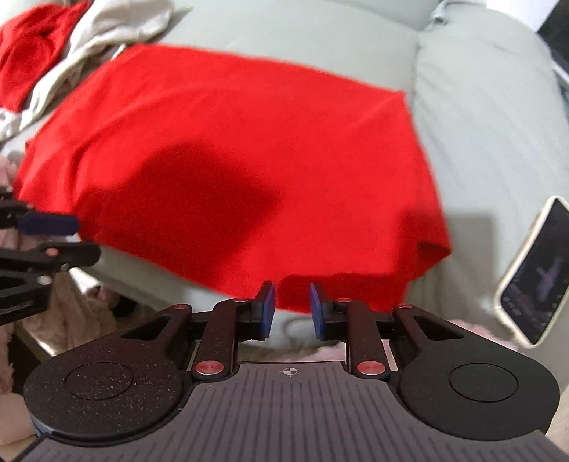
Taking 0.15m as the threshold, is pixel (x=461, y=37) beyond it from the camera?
yes
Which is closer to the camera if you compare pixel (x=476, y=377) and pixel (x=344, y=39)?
pixel (x=476, y=377)
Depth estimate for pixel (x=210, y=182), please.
0.214m
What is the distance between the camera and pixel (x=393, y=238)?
0.200m
